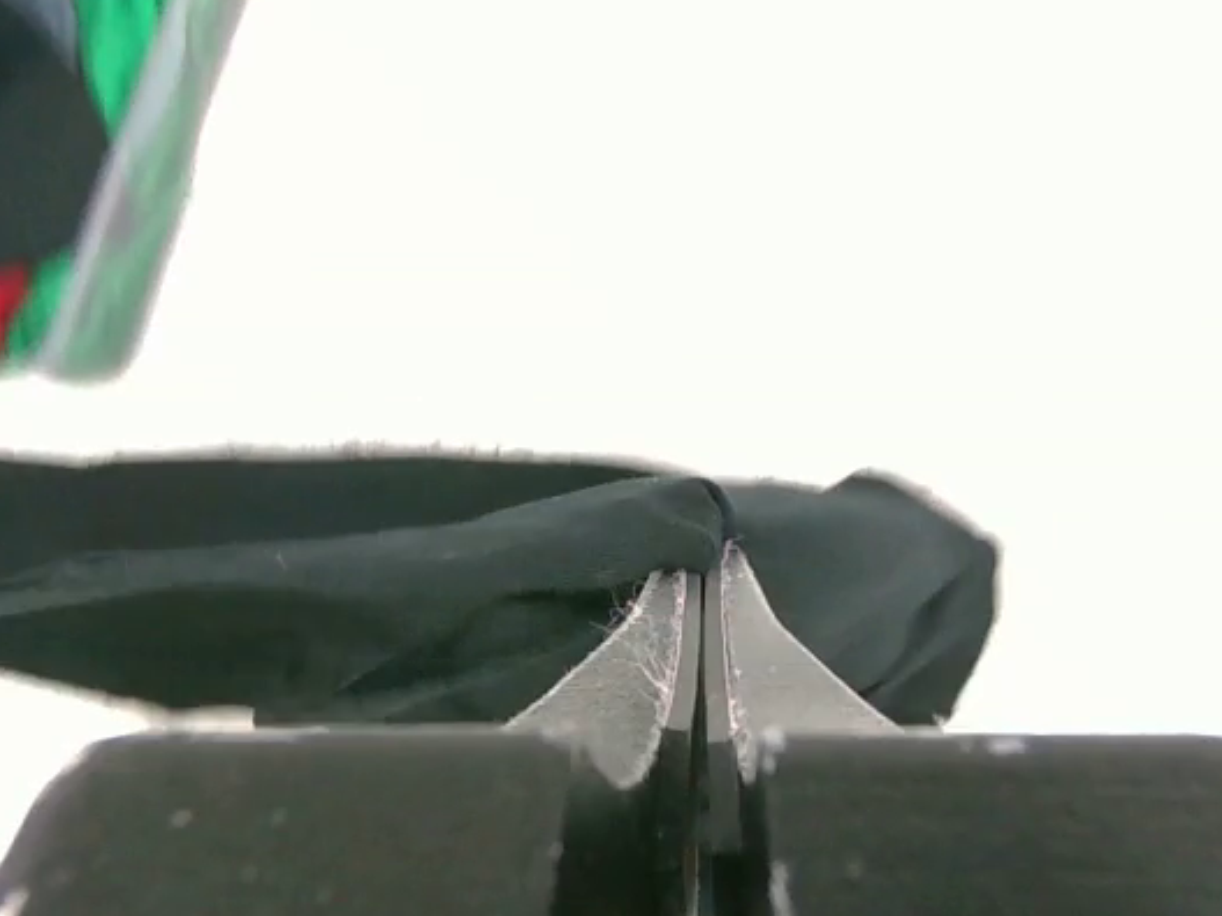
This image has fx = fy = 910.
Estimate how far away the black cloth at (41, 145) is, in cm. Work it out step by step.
True size: about 14.6 cm
Edge pixels: (41, 35), (41, 260)
Size in the image = 260 - 35 = 225 px
Depth = focal length * true size / size in the image = 910 * 14.6 / 225 = 59.0 cm
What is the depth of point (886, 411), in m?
0.542
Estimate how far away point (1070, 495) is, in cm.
51.4
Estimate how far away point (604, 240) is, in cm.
60.0
